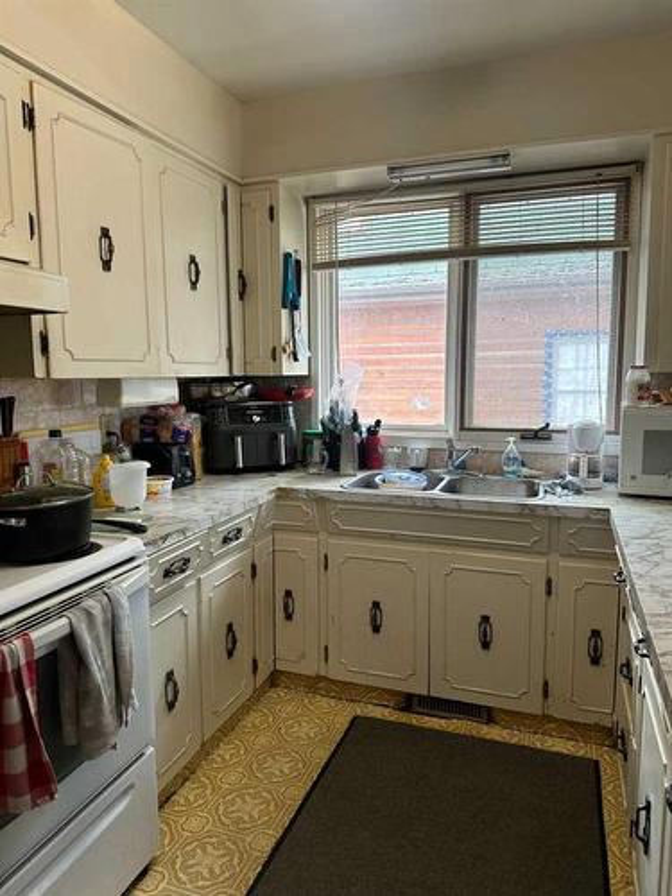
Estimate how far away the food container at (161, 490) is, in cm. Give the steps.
Opposite edges: (146, 488), (172, 488)
Actual size ~ 9.8 cm
Size in pixels = 172 - 146 = 26 px
Focal length ~ 630 px
Distance = focal length * actual size / size in pixels = 630 * 9.8 / 26 = 237.5 cm
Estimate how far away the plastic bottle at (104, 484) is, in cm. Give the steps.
Opposite edges: (103, 453), (103, 509)
Actual size ~ 18.7 cm
Size in pixels = 509 - 453 = 56 px
Distance = focal length * actual size / size in pixels = 630 * 18.7 / 56 = 210.4 cm
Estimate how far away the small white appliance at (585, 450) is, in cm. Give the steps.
Opposite edges: (586, 420), (584, 489)
Actual size ~ 28.6 cm
Size in pixels = sqrt((586 - 584)**2 + (489 - 420)**2) = 69 px
Distance = focal length * actual size / size in pixels = 630 * 28.6 / 69 = 261.1 cm
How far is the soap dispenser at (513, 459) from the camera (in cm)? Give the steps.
Opposite edges: (511, 436), (513, 477)
Actual size ~ 18.4 cm
Size in pixels = sqrt((513 - 511)**2 + (477 - 436)**2) = 41 px
Distance = focal length * actual size / size in pixels = 630 * 18.4 / 41 = 282.7 cm
